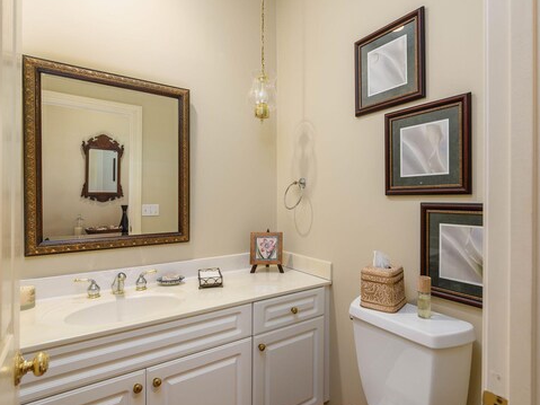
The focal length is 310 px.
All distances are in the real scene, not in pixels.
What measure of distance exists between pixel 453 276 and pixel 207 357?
1111 millimetres

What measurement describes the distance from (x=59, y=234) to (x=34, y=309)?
347mm

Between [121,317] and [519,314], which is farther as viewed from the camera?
[121,317]

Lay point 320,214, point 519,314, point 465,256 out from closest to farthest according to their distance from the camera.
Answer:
point 519,314 < point 465,256 < point 320,214

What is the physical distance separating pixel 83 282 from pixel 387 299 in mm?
1451

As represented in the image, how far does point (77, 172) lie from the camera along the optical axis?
164 centimetres

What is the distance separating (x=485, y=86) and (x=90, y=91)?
5.75ft

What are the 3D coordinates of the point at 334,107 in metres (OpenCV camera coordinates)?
(0.39, -0.56, 1.80)

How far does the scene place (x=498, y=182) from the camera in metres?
0.51

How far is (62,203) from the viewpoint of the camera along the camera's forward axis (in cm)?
161

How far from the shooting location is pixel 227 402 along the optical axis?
1461mm

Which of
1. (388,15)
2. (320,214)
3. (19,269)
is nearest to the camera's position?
(19,269)

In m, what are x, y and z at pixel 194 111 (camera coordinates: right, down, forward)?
(-0.45, -0.56, 1.95)

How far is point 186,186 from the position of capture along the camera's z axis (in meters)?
1.90

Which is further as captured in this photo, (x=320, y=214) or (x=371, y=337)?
(x=320, y=214)

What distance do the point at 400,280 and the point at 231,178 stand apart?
1228 millimetres

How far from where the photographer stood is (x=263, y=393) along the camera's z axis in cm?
157

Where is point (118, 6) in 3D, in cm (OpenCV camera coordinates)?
(-79, -105, 173)

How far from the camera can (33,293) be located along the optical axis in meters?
1.45

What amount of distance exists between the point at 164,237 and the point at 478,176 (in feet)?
5.27

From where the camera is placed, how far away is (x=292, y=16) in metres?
2.12

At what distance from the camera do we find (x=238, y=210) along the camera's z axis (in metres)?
2.12

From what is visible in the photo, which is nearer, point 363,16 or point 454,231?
point 454,231
